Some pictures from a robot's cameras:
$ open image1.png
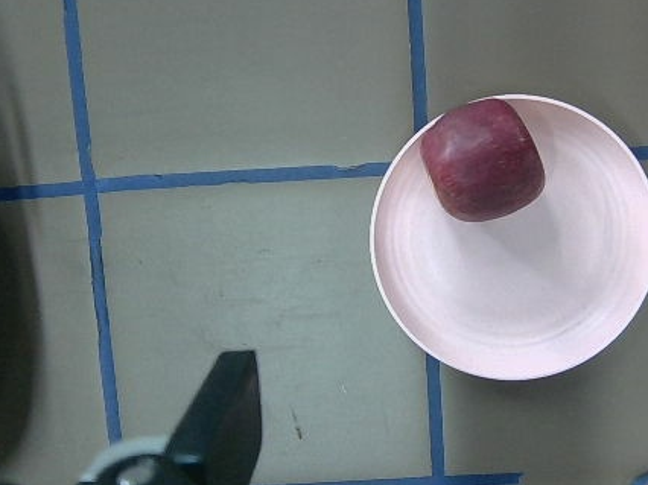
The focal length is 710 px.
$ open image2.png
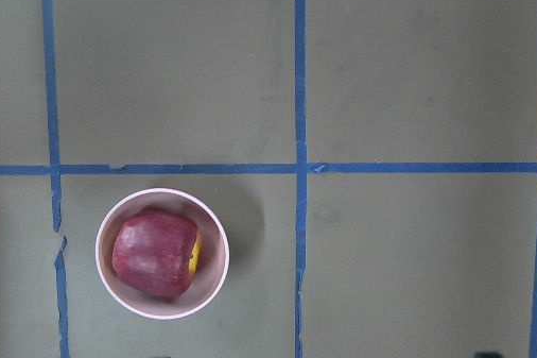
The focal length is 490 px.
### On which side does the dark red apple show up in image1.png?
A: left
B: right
B

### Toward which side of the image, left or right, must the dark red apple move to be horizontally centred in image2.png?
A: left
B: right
B

